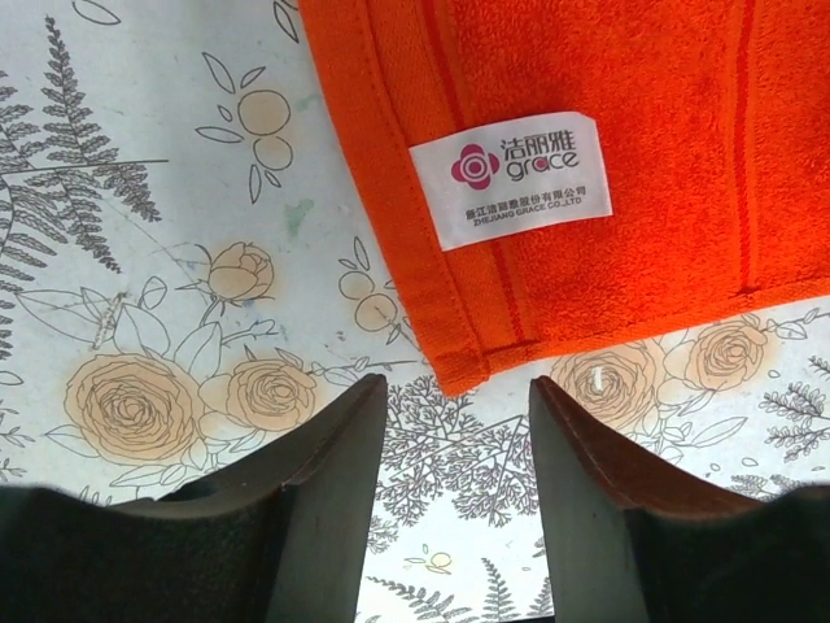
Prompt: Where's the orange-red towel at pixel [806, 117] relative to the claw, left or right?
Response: right

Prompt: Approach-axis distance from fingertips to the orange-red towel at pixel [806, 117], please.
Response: 58 mm

